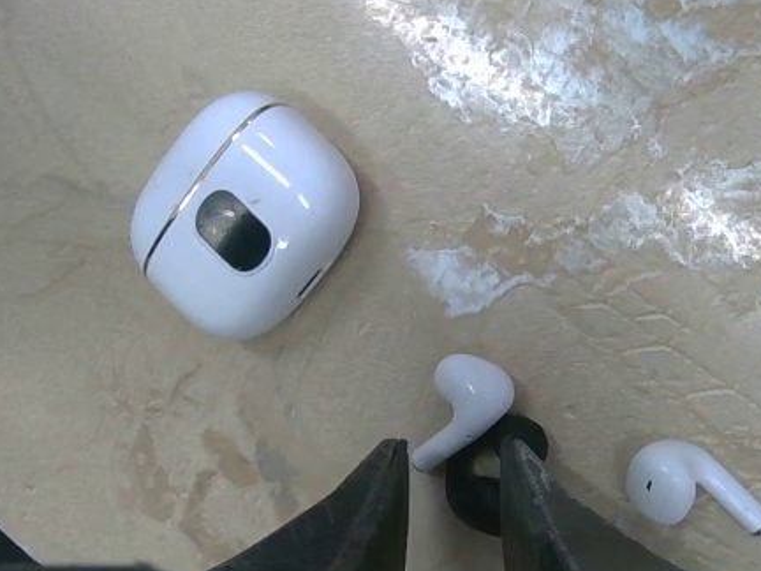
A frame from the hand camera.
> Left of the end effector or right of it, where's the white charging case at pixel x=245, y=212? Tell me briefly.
The white charging case at pixel x=245, y=212? left.
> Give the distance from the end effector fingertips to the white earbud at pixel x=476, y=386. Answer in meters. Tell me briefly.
Around 0.017 m to the white earbud at pixel x=476, y=386.
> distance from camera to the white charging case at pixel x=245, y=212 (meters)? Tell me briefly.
0.149 m from the camera.
